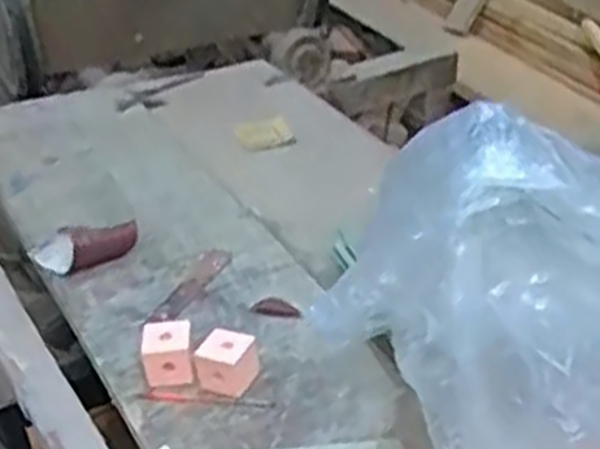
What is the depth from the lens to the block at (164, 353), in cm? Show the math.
Opposite edges: (167, 321), (167, 387)
Real span across the view ≈ 4.4 cm
Span in pixels = 387 - 321 = 66 px
Focal length ≈ 960 px
Depth = focal length * real span / span in pixels = 960 * 4.4 / 66 = 64.0 cm
